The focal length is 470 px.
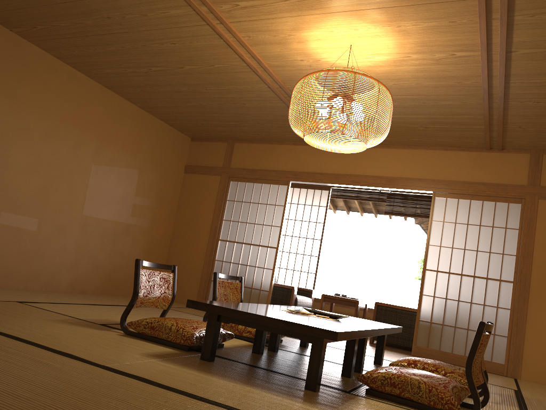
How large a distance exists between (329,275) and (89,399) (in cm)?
1258

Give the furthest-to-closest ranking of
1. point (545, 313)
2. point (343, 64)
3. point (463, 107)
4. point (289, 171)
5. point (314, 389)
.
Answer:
point (289, 171) → point (545, 313) → point (463, 107) → point (343, 64) → point (314, 389)

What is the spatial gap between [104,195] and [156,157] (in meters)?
1.07

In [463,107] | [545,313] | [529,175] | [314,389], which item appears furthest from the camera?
[529,175]

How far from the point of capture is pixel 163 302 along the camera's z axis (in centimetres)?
377

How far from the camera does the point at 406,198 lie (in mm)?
7552

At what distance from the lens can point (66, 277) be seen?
18.1 feet

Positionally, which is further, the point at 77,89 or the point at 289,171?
the point at 289,171

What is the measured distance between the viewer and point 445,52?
363cm

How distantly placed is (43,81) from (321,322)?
4.00m

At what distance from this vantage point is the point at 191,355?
3056 mm

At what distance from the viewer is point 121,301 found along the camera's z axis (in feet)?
18.7

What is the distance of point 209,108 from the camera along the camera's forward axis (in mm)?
5846

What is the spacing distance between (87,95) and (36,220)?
5.13 feet

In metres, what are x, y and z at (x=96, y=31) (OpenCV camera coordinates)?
(-1.61, -1.67, 4.33)

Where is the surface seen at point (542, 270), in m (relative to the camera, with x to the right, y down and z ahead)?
(2.88, 0.60, 5.05)

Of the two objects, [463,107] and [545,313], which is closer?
[463,107]

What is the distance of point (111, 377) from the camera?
2178 mm

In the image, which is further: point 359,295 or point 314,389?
point 359,295

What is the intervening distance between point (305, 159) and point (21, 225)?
3551 mm

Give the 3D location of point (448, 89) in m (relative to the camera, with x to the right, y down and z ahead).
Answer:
(1.57, -1.12, 4.23)

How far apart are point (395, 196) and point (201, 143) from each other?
3.20 meters

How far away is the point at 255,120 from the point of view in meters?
5.99
